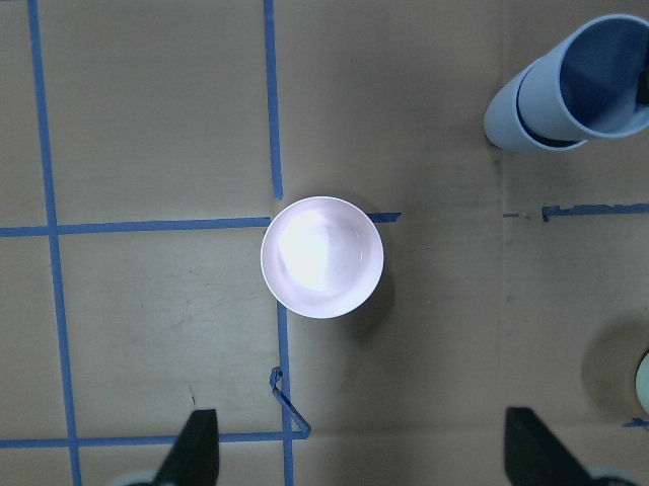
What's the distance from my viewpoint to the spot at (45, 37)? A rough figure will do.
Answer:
47 centimetres
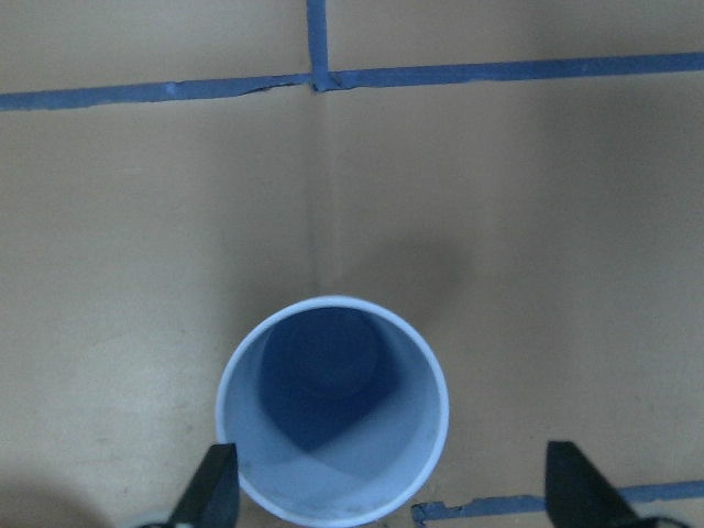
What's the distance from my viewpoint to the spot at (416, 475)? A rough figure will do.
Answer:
17 centimetres
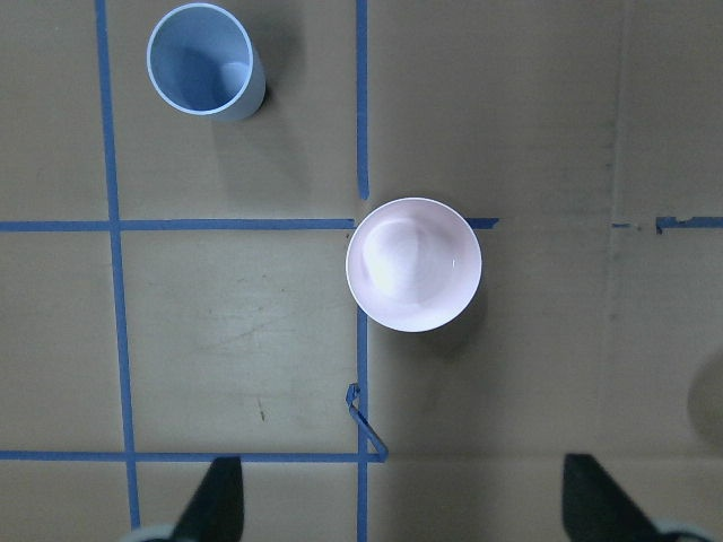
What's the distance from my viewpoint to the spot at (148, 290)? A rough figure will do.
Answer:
51 centimetres
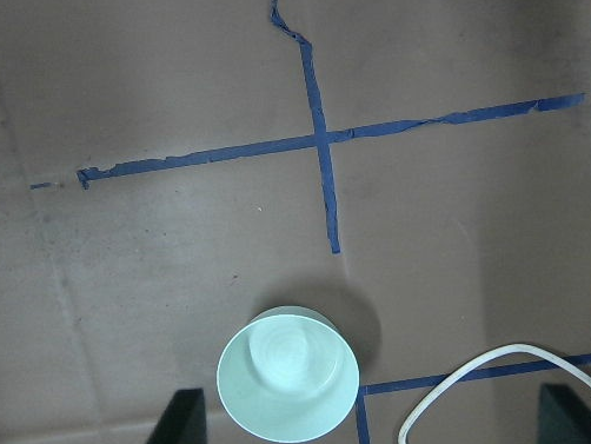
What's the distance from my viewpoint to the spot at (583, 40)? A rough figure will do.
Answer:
41 centimetres
